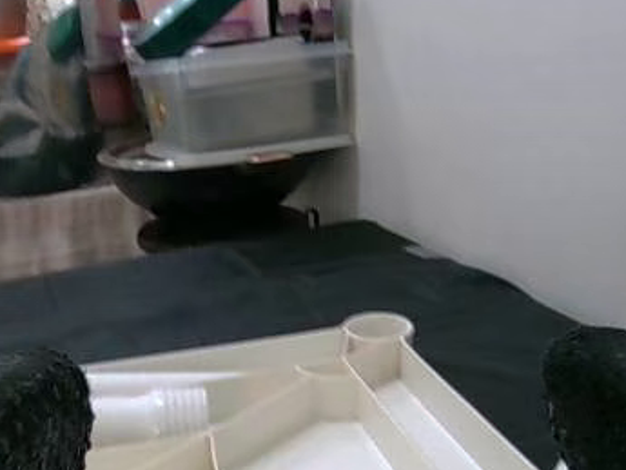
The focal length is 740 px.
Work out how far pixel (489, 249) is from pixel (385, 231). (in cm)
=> Approximately 18.0 cm.
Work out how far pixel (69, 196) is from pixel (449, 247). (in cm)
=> Approximately 72.1 cm.
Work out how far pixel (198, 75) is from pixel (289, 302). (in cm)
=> Approximately 40.2 cm.
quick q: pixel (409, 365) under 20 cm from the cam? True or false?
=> False.
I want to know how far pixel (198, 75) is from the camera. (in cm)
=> Approximately 99.4 cm.
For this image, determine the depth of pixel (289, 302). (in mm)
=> Approximately 732 mm.
